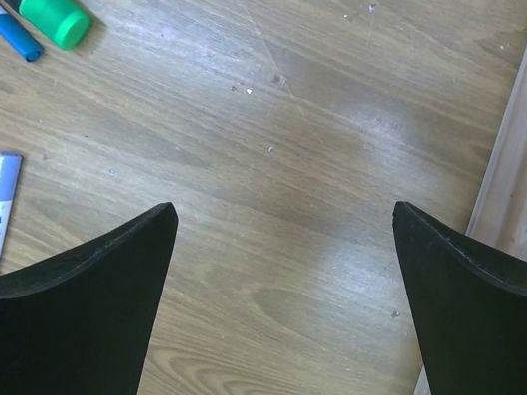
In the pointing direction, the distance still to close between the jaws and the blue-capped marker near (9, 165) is 76 millimetres.
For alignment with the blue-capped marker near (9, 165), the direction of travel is left.
